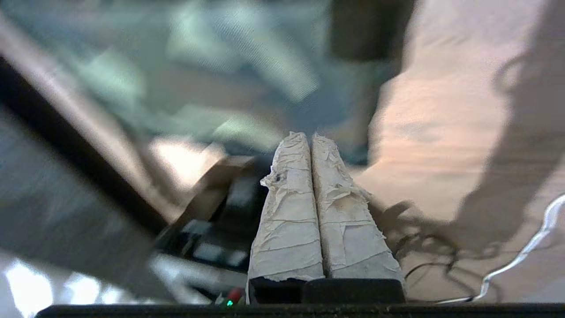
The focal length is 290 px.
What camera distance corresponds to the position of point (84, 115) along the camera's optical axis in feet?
2.295

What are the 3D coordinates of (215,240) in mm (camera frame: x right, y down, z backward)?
(-120, 143, -496)

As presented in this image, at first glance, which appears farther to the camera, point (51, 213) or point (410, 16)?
point (51, 213)

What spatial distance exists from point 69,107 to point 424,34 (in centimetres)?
77.2

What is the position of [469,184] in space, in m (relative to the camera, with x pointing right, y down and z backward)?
(0.333, 0.045, -0.506)

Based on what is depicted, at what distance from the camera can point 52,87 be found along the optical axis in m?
0.636

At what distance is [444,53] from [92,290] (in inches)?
34.70

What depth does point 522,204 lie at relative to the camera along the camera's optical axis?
50.5 centimetres

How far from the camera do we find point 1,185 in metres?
0.575

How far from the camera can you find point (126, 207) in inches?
34.62

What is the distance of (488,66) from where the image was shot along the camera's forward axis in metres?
0.341

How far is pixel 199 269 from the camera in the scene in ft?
1.556

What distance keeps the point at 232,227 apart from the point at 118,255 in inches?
21.21

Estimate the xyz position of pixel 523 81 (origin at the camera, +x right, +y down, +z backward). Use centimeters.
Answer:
(29.5, -9.5, -34.5)

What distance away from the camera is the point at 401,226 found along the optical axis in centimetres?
64.6

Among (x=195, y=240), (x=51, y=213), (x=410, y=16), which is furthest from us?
(x=51, y=213)

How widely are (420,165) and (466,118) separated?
12.4 centimetres

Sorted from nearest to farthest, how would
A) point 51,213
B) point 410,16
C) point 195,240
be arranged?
point 410,16 → point 195,240 → point 51,213

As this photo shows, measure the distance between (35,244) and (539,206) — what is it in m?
1.034

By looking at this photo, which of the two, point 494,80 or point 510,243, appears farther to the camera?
point 510,243

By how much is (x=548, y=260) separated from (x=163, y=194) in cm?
99.2

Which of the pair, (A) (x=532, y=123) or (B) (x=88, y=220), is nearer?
(A) (x=532, y=123)

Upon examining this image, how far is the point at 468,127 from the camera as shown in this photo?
1.368ft
